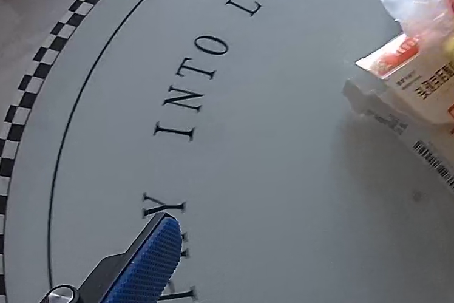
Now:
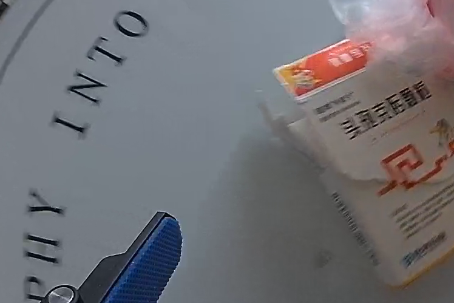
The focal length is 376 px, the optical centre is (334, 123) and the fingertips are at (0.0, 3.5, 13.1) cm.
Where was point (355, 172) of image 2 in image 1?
[434, 118]
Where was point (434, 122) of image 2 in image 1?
out of view
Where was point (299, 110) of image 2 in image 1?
[384, 85]
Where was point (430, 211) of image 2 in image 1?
out of view
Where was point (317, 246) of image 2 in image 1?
[409, 189]
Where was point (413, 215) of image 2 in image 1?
out of view
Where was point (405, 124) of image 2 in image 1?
[453, 86]
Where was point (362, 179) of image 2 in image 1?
[439, 123]
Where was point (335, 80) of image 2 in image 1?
[402, 63]
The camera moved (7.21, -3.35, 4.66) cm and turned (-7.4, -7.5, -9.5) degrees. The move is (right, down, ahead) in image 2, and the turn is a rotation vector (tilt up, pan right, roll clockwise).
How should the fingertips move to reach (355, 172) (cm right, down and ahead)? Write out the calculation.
Same point in image 1: (434, 118)
Lens distortion: small
With the camera's turn undone = (434, 118) rotated by (7.4, 7.5, 9.5) degrees = (493, 90)
Disparity in x = 493 - 355 = 138 px
Pixels from centre = 493 - 334 = 159 px
Depth = (focal length * move right - pixels from centre * move ahead) / disparity = (376 * 7.21 - 159 * 4.66) / 138 = (2710.96 - 740.94) / 138 = 1970.02 / 138 = 14.3 cm
Right of the camera = (x - centre x) * depth / focal length = (355 - 334) * 14.3 / 376 = 0.8 cm
Down from the camera = (y - centre y) * depth / focal length = (172 - 123) * 14.3 / 376 = 1.9 cm
Offset = (right, down, depth) - fingertips = (0.8, 1.9, 14.3) - (0.0, 3.5, 13.1) = (0.8, -1.6, 1.2) cm
Would the fingertips close on that exact spot? no
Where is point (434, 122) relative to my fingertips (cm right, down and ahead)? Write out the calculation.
Same point in image 1: out of view, so can't triangulate
Depth: about 14.6 cm
Right of the camera = (x - centre x) * depth / focal length = (434 - 334) * 14.6 / 376 = 3.9 cm
Down from the camera = (y - centre y) * depth / focal length = (122 - 123) * 14.6 / 376 = 0.0 cm
Offset = (right, down, depth) - fingertips = (3.9, 0.0, 14.6) - (0.0, 3.5, 13.1) = (3.9, -3.5, 1.5) cm
Would the fingertips close on that exact spot? no
